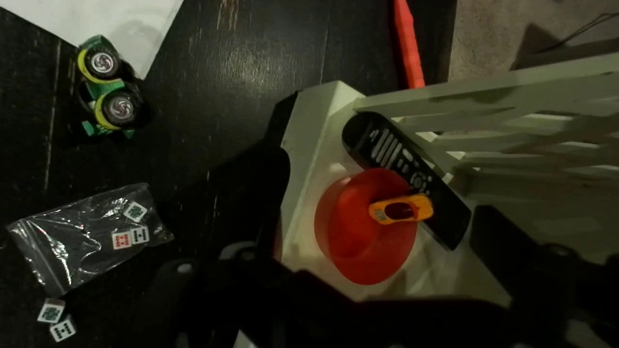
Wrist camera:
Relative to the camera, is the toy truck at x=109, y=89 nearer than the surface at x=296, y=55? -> yes
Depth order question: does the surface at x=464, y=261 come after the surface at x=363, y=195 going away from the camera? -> yes
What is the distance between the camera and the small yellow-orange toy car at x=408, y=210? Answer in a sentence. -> The estimated depth of the small yellow-orange toy car at x=408, y=210 from the camera is 36.8 centimetres.
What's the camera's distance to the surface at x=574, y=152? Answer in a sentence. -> The distance from the camera to the surface at x=574, y=152 is 31.9 centimetres.
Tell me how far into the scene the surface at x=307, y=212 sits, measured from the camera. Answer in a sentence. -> Looking through the camera, the surface at x=307, y=212 is about 36.8 centimetres away.
